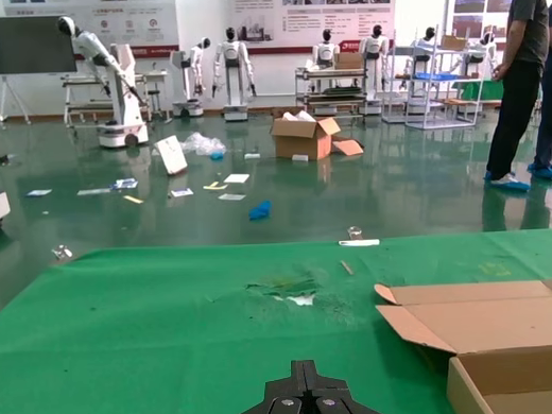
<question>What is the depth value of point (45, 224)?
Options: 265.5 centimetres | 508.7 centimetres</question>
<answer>265.5 centimetres</answer>
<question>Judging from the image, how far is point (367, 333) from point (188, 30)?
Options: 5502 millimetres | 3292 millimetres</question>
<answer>5502 millimetres</answer>
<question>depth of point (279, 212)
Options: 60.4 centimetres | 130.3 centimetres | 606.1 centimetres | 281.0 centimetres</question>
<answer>281.0 centimetres</answer>
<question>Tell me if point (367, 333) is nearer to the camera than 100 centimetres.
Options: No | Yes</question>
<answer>Yes</answer>
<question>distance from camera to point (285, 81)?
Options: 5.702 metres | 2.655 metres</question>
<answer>5.702 metres</answer>
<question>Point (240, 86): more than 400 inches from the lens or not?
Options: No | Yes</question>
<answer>No</answer>
